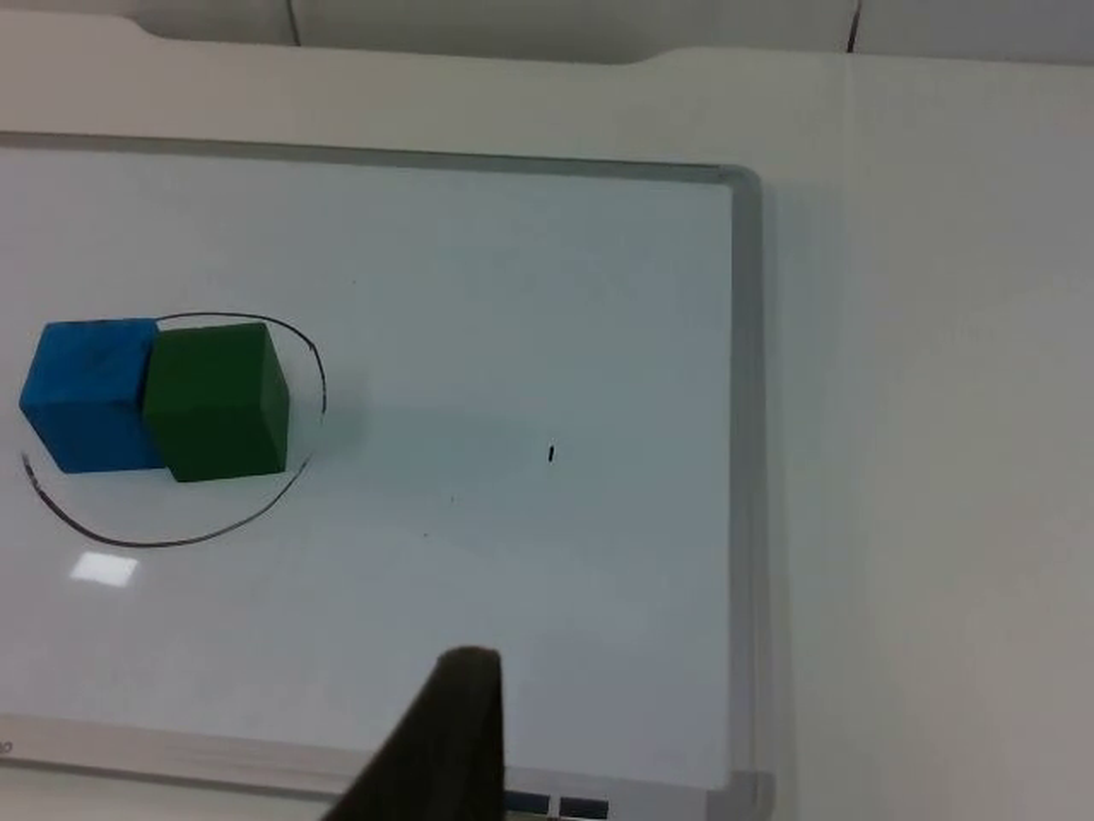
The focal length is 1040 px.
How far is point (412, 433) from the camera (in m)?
0.489
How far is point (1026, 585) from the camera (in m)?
0.430
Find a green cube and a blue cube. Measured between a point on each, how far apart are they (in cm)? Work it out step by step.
Green cube: pixel (214, 411), depth ≈ 43.8 cm
Blue cube: pixel (86, 380), depth ≈ 44.6 cm
Difference in the image plane ≈ 5.8 cm
Depth difference = 44.6 - 43.8 = 0.8 cm
Straight-line distance = √(difference in the image plane² + depth difference²) = √(5.8² + 0.8²) = 5.9 cm
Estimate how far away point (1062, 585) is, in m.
0.429
